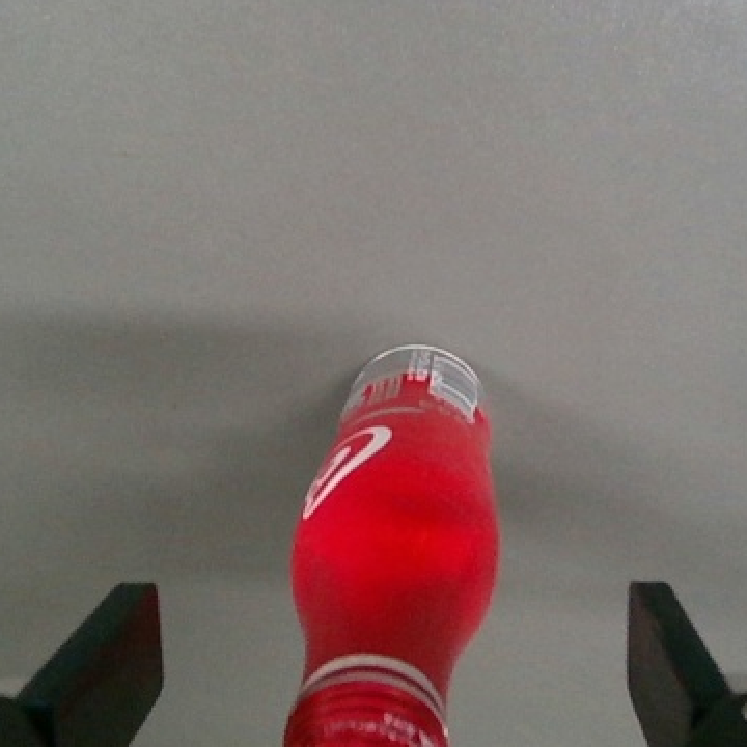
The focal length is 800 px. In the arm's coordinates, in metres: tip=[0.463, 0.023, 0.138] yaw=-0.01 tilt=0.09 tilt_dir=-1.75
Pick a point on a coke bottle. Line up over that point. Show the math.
Coke bottle: at (393, 596)
Where the gripper would land: (384, 599)
Error right in the image ≈ 0.003 m
Error up in the image ≈ 0.006 m
Image right, in the arm's axes = (cos(yaw), sin(yaw)) = (cos(-0.01), sin(-0.01)) = (1.000, -0.010)
Image up, in the arm's axes = (-sin(yaw), cos(yaw)) = (0.010, 1.000)
Move = error right × image right + error up × image up = 0.003 × (1.000, -0.010) + 0.006 × (0.010, 1.000) = (0.003, 0.006) m
New position = tip + move = (0.463, 0.023) + (0.003, 0.006) = (0.466, 0.029) m
Distance to move = √(0.003² + 0.006²) = 0.007 m
Lined up already (within 0.02 m)? 0.007 < 0.02, so yes
